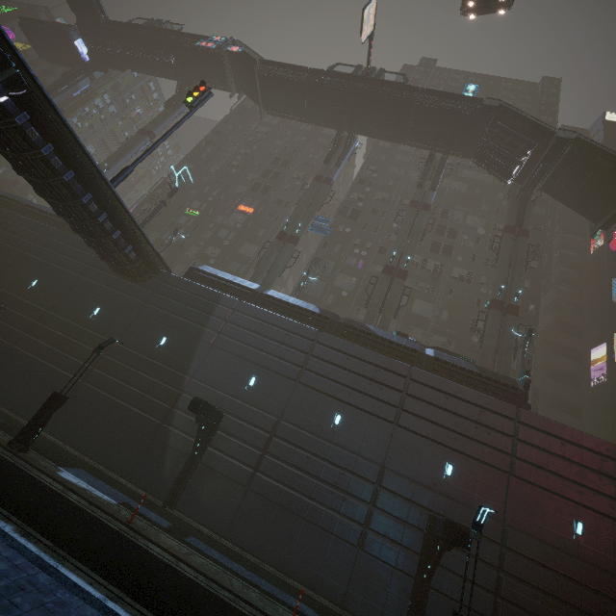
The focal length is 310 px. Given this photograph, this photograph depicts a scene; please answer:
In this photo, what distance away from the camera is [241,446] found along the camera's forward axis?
54.6 feet

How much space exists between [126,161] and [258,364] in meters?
33.6

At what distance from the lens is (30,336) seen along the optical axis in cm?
2041

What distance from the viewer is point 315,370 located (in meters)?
18.6

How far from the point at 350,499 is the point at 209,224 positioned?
35.7m

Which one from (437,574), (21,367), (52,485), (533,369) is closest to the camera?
(52,485)

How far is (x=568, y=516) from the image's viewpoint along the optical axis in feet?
48.8

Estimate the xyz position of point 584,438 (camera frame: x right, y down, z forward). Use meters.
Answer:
(14.66, 6.91, 16.31)

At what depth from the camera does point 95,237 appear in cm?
1800

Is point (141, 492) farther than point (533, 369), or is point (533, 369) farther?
point (533, 369)

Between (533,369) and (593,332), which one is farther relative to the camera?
(593,332)

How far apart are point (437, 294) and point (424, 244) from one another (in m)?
7.07

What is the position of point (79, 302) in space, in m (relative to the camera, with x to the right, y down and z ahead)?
(-16.18, -0.37, 21.80)

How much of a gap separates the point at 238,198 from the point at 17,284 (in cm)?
2684

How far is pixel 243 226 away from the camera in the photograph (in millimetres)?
38094

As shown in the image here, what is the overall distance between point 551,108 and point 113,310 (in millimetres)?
66304

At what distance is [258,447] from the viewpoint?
16.6 meters

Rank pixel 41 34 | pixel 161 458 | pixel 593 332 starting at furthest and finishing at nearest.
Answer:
pixel 41 34 > pixel 593 332 > pixel 161 458

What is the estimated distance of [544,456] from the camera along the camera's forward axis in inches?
628

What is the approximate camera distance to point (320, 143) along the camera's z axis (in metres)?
48.4

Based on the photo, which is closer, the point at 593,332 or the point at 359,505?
the point at 359,505

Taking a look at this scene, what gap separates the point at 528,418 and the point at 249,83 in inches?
1726

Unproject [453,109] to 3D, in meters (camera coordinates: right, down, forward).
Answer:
(14.14, -19.28, 29.88)
